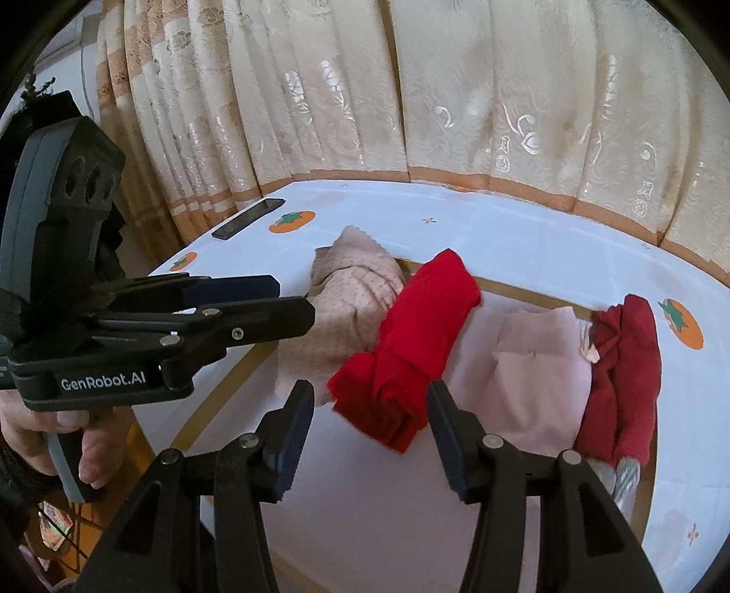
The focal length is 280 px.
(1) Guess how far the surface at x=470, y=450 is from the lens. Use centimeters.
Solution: 7.3 cm
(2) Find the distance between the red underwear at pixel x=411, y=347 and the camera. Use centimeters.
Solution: 16.5 cm
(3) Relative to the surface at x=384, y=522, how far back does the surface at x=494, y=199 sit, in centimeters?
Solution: 28.8 cm
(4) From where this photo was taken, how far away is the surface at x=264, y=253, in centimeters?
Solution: 39.1 cm
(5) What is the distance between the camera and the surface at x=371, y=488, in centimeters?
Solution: 15.1 cm
